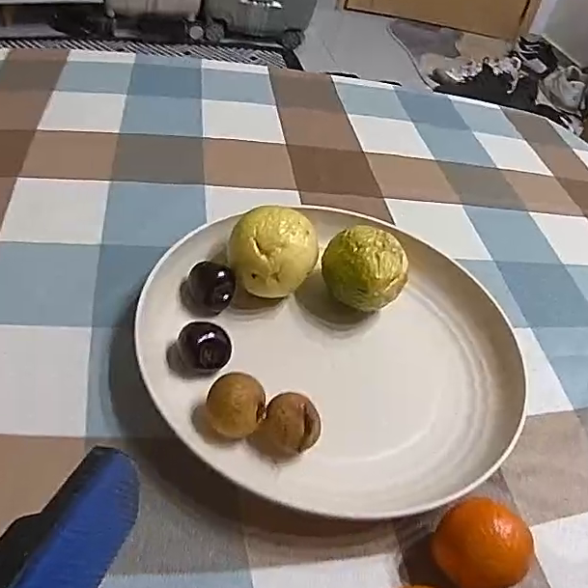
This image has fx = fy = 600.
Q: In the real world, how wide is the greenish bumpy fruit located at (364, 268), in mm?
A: 48 mm.
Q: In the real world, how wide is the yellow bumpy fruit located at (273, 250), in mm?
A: 48 mm.
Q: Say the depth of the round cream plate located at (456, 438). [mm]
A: 292 mm.
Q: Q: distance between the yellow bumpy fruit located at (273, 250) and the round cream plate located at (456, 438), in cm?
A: 13.2 cm.
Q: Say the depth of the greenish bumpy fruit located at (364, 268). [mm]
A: 308 mm.
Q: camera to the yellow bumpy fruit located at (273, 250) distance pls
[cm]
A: 29.5 cm.
